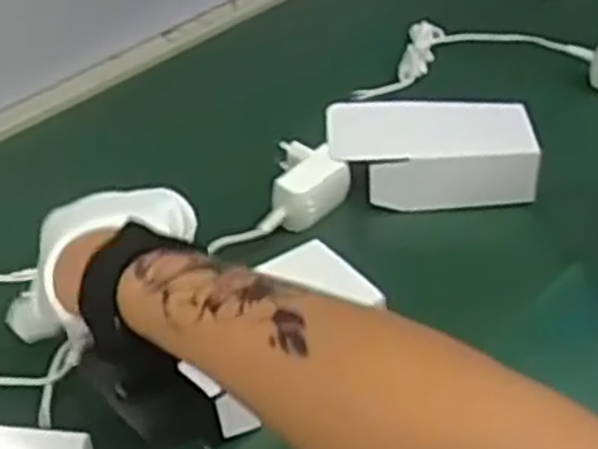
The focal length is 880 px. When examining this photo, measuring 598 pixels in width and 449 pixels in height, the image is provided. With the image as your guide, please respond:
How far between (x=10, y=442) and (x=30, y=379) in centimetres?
6.6

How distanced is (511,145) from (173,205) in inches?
10.34

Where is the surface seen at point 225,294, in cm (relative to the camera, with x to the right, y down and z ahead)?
(-2.9, 2.8, 35.0)

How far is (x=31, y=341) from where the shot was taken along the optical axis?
50.9 centimetres

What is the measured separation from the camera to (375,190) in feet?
2.054

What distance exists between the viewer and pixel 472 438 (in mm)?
276

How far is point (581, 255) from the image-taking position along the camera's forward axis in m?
0.627

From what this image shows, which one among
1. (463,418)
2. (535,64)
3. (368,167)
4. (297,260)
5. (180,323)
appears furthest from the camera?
(535,64)

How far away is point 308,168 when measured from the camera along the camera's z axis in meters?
0.610

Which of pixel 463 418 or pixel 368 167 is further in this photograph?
pixel 368 167

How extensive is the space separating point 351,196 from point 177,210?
0.186 m

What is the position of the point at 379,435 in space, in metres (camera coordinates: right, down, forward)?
(0.027, 0.072, 0.298)

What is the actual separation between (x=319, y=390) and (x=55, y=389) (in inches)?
9.31

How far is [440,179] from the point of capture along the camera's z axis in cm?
62.0

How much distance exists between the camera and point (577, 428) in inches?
10.24

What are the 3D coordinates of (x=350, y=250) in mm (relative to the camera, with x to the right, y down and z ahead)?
(36, 19, 626)

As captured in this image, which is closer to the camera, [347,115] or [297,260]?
[297,260]

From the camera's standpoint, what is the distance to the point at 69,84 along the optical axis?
29.51 inches

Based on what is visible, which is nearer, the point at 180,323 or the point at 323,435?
the point at 323,435

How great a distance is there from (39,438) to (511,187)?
1.179ft

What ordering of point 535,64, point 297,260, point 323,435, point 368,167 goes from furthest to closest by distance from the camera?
1. point 535,64
2. point 368,167
3. point 297,260
4. point 323,435

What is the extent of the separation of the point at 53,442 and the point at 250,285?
0.156 m

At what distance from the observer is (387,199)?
0.628 meters
